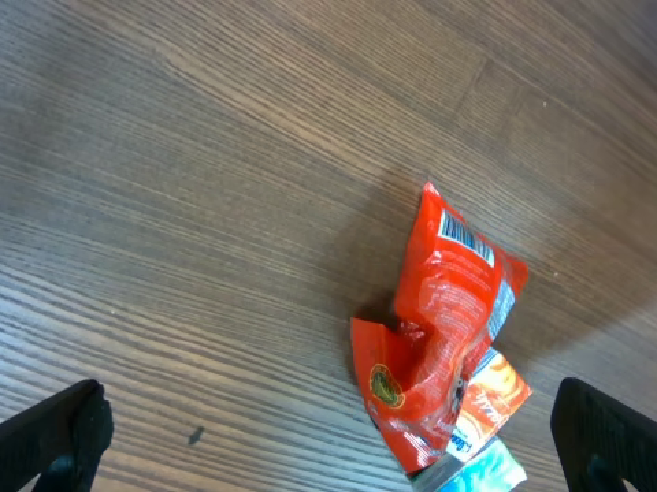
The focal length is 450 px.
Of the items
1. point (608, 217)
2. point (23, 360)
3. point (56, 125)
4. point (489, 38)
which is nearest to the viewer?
point (56, 125)

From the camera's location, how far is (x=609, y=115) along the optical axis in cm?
30.2

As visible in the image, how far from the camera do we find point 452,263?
242mm

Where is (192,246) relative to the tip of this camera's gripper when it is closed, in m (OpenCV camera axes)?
(-0.074, -0.034, 0.148)

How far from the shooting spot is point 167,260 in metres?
0.241

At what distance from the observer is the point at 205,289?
0.823 feet

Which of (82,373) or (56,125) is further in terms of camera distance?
(82,373)

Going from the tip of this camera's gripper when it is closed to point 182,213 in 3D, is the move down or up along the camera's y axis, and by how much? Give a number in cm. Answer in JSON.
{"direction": "up", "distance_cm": 5.1}

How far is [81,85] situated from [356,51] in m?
0.140

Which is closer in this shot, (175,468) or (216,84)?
(216,84)

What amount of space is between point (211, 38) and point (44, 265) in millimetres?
142

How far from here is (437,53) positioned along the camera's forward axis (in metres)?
0.257

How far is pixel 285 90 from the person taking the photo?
0.781 ft

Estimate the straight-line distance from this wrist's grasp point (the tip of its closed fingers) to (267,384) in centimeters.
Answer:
19.2

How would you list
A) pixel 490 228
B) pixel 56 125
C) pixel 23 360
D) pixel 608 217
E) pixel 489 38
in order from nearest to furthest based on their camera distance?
pixel 56 125 → pixel 23 360 → pixel 489 38 → pixel 490 228 → pixel 608 217

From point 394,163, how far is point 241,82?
0.098 m

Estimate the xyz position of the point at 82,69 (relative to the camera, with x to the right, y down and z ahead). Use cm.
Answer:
(-11.6, -8.4, 20.9)

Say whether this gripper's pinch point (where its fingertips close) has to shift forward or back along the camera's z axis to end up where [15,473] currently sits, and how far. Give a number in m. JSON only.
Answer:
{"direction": "back", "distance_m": 0.026}

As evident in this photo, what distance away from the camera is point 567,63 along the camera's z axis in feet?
0.928

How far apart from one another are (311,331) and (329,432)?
7.6 cm

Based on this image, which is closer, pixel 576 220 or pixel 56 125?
pixel 56 125

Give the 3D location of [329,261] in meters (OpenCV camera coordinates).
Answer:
(0.000, 0.009, 0.268)

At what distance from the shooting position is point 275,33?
0.230 meters

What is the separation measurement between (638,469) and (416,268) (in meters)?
0.181

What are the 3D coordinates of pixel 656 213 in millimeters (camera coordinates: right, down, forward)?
(252, -25, 336)

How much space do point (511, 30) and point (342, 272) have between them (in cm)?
17.9

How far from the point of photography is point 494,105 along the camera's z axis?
0.275 metres
